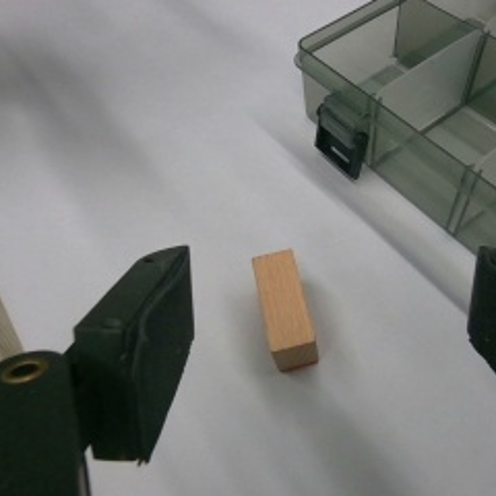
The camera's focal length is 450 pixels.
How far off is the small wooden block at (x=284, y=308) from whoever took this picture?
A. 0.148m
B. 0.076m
A.
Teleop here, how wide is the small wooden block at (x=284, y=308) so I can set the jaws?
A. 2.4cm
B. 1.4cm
B.
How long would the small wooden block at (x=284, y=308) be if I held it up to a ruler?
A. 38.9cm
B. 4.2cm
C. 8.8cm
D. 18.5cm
B.
